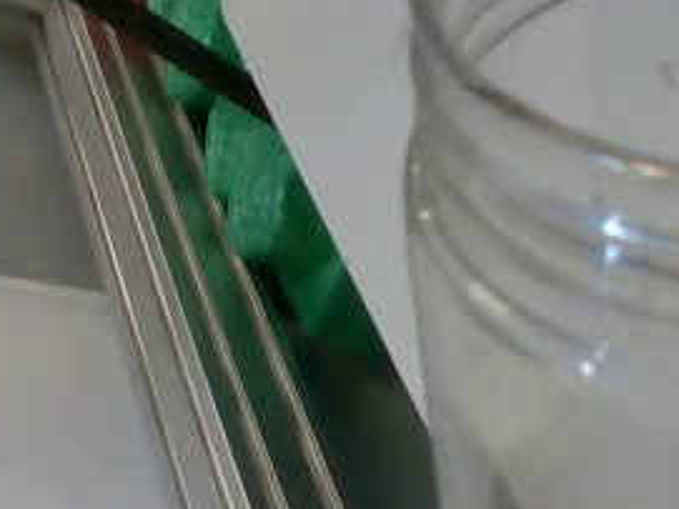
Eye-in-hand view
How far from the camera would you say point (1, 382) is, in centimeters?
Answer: 74.1cm
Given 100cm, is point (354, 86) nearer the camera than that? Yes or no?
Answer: yes
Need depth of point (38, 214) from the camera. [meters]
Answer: 0.868m
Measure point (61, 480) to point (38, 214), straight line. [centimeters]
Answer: 21.2cm
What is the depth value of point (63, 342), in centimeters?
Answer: 78.6cm
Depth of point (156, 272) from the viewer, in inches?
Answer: 30.1in
